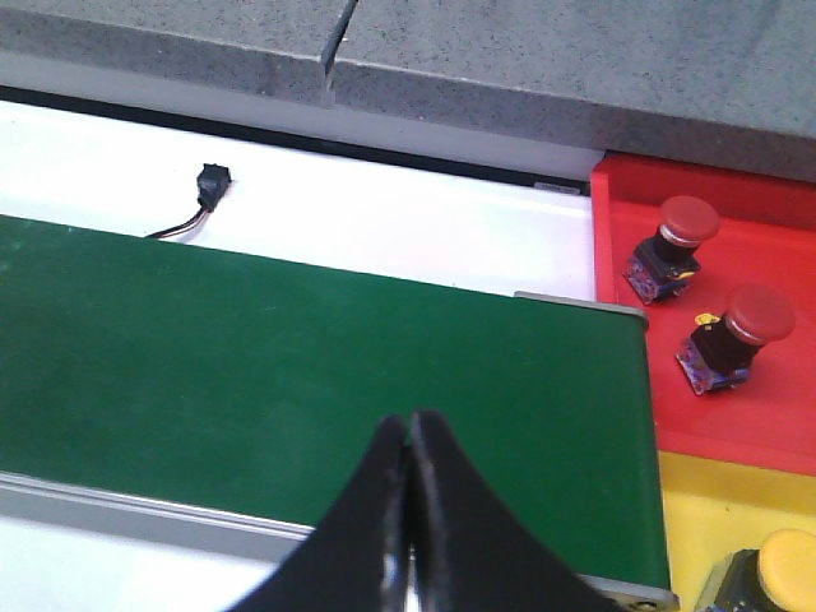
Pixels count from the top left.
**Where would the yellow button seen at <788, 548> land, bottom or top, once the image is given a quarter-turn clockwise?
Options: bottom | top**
bottom

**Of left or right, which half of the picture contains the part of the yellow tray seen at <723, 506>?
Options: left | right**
right

